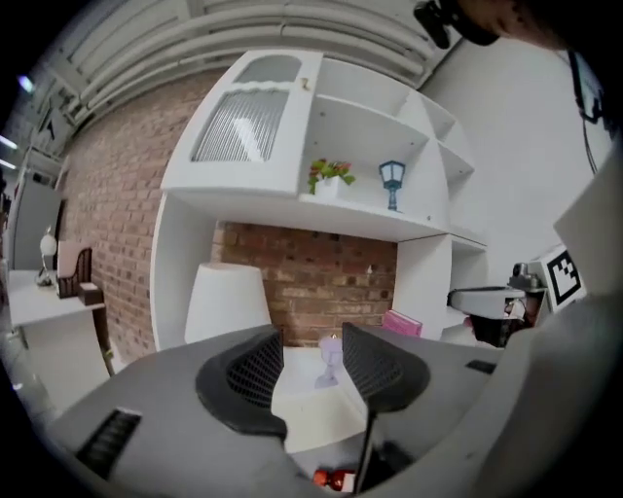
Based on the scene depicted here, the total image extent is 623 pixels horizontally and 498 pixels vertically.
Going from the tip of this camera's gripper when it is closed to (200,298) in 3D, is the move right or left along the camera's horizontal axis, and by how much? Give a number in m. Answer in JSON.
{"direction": "left", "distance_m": 0.233}

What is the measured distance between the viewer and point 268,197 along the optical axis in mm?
267

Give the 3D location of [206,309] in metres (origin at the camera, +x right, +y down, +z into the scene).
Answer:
(-0.206, 0.119, 0.239)

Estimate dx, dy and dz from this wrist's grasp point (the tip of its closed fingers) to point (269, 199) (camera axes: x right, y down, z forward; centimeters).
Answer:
(-9.4, -15.1, 16.8)

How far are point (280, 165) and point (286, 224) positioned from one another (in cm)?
23.1

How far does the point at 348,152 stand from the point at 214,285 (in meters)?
0.611

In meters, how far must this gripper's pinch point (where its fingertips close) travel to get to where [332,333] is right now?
0.553

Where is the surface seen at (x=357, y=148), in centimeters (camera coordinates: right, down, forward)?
(17.0, -37.9, 47.6)

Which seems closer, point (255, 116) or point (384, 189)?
point (255, 116)

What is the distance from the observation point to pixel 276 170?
24.5cm

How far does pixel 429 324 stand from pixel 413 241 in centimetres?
27.5

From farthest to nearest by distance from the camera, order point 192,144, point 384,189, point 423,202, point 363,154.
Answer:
point 384,189, point 363,154, point 423,202, point 192,144

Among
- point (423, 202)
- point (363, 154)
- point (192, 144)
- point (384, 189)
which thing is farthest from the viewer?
point (384, 189)

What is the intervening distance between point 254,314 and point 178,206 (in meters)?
0.315

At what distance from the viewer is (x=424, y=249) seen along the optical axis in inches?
15.71

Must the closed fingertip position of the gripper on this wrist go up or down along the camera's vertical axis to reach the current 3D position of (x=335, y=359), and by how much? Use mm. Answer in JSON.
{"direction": "down", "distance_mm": 260}

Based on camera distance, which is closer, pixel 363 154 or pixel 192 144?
pixel 192 144

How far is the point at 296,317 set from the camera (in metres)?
0.552

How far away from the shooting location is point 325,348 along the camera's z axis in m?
0.361

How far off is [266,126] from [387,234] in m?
0.454

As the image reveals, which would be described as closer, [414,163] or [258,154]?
[258,154]

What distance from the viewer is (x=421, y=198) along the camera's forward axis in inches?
15.87

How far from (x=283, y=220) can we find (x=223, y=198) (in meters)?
0.181

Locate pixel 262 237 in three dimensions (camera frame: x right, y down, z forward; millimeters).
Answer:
(-195, -43, 555)

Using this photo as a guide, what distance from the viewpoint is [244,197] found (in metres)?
0.274

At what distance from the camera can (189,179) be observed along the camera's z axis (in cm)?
22.6

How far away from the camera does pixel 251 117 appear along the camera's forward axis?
258 mm
